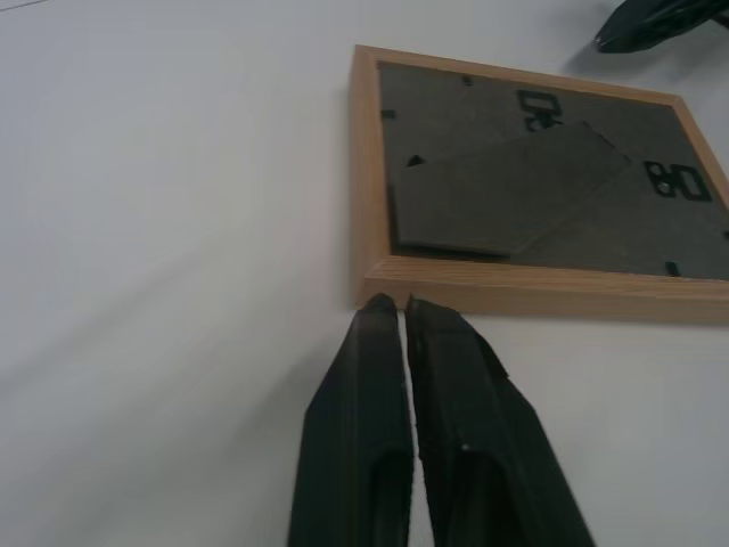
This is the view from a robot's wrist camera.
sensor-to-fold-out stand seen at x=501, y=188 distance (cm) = 15.5
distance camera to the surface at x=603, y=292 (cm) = 14.6
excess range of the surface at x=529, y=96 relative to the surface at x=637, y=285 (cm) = 4.4
